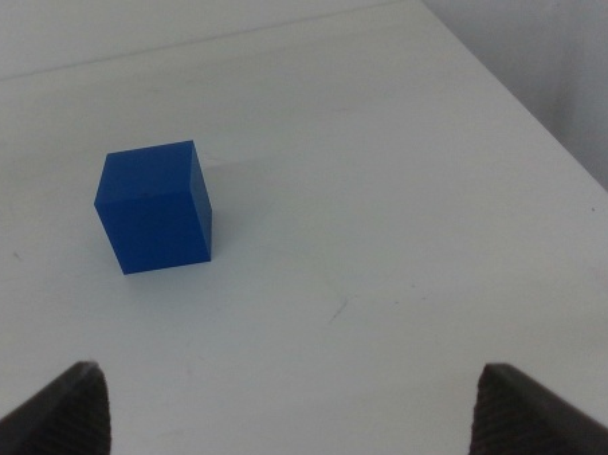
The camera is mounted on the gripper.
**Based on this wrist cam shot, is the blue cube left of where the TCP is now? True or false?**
true

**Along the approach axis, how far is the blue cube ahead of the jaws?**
0.200 m

